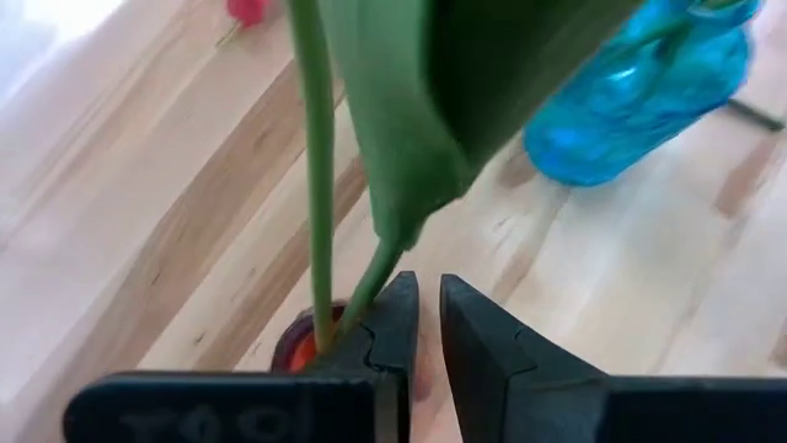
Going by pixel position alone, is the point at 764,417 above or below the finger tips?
below
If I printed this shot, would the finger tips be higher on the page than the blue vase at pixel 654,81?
no
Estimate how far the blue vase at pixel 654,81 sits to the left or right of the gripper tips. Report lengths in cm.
8.6 right
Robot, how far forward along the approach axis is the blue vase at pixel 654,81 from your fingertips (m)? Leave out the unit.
0.060
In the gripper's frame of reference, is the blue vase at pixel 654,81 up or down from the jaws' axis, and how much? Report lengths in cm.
5.5 up
